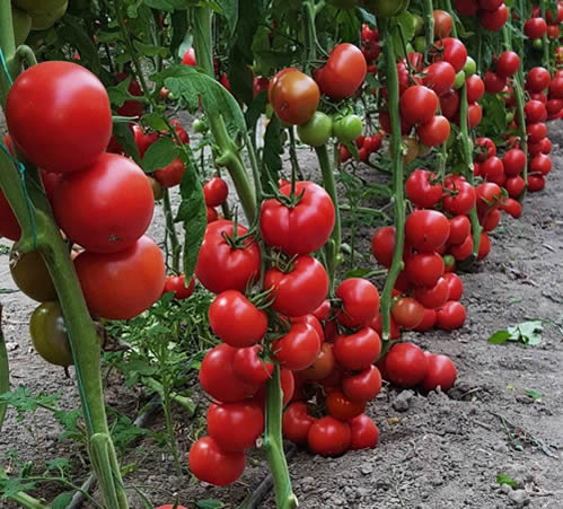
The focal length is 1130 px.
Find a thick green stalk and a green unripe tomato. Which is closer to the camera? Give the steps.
Thick green stalk: pixel (397, 175), depth ≈ 190.0 cm
Green unripe tomato: pixel (316, 130), depth ≈ 157.9 cm
Compare the depths: 157.9 < 190.0
Answer: green unripe tomato
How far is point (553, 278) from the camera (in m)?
2.58
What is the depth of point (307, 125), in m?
1.58
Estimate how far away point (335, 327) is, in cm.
172.1
